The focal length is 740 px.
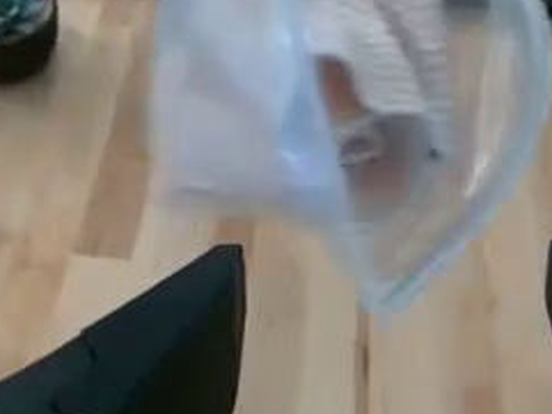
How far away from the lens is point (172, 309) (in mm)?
82

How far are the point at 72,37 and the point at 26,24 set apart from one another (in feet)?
0.322

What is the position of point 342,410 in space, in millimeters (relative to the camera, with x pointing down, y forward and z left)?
(134, 500, -45)

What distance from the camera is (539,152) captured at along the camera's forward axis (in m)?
0.639

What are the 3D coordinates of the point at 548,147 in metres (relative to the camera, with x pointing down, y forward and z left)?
(-0.053, 0.644, -0.243)

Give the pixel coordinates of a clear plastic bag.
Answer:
[342,49]

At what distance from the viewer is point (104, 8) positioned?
0.738 metres

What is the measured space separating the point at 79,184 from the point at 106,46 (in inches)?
6.55

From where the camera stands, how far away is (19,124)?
64.1 centimetres

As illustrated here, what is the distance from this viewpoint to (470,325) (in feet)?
1.769

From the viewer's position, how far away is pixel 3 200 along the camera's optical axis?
0.595 metres

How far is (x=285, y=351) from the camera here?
52.4 centimetres

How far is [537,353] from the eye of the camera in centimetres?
52.7
